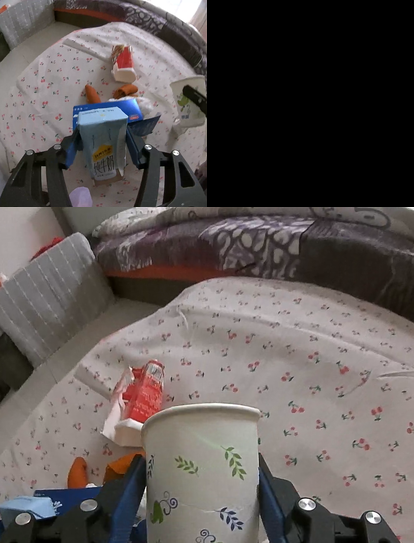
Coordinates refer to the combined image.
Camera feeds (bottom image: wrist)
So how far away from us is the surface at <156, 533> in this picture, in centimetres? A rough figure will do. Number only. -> 8
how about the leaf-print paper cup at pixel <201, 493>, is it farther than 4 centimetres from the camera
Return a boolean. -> true
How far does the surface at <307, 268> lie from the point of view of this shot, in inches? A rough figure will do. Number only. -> 16
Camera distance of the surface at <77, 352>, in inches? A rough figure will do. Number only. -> 41
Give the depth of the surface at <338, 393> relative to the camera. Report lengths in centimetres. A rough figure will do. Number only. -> 22
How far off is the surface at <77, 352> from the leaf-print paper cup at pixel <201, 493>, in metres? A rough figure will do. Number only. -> 1.15
